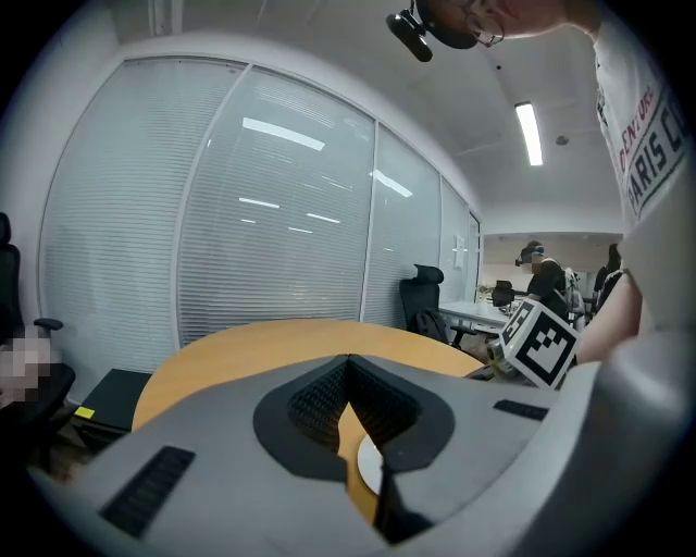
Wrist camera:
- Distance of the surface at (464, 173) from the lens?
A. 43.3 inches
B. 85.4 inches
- B
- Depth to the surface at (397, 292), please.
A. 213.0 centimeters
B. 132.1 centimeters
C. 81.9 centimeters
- B
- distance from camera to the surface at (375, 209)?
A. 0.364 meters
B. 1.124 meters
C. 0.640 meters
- B
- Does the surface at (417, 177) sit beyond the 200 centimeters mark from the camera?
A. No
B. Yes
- A
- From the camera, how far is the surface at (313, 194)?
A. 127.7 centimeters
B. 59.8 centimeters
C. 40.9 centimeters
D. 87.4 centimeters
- D
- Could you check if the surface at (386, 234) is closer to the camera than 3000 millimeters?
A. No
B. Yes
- B
